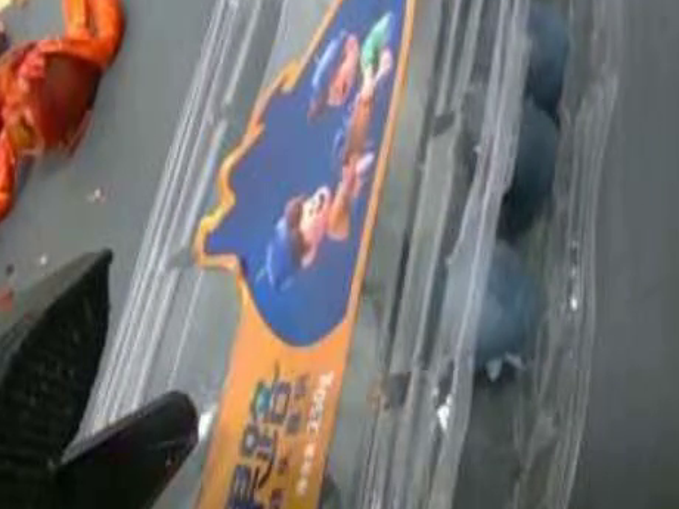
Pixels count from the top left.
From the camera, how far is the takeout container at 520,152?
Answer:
The takeout container at 520,152 lies at roughly 5.5 inches from the camera.
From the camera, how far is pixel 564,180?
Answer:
Pixel 564,180 lies at roughly 6.0 inches from the camera.
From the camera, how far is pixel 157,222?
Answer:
Pixel 157,222 lies at roughly 9.2 inches from the camera.
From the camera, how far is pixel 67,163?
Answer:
Pixel 67,163 lies at roughly 11.5 inches from the camera.
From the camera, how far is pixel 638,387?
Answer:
Pixel 638,387 lies at roughly 4.9 inches from the camera.
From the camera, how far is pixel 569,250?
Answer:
Pixel 569,250 lies at roughly 5.7 inches from the camera.
